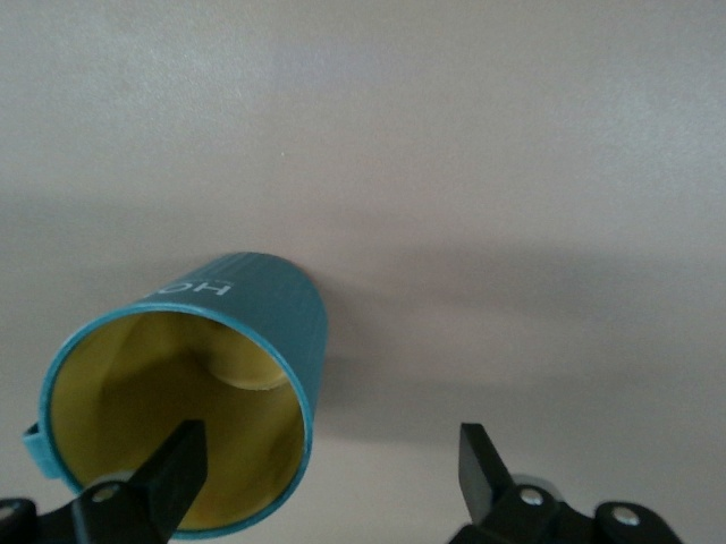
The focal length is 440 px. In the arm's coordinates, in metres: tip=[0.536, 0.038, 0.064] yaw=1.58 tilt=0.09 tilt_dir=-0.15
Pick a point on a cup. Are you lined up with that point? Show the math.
Cup: at (193, 391)
Going straight down, the gripper lands at: (345, 361)
Error right in the picture ~ -0.073 m
Error up in the picture ~ -0.007 m
Picture right, in the arm's axes = (cos(yaw), sin(yaw)) = (cos(1.58), sin(1.58)) = (-0.009, 1.000)
Picture up, in the arm's axes = (-sin(yaw), cos(yaw)) = (-1.000, -0.009)
Move = error right * picture right + error up * picture up = -0.073 * (-0.009, 1.000) + (-0.007) * (-1.000, -0.009) = (0.008, -0.073) m
Target = tip + move = (0.536, 0.038) + (0.008, -0.073) = (0.544, -0.035) m
Distance to move = sqrt(0.008**2 + (-0.073)**2) = 0.073 m
Lined up (within 0.02 m)? 0.073 >= 0.02, so no
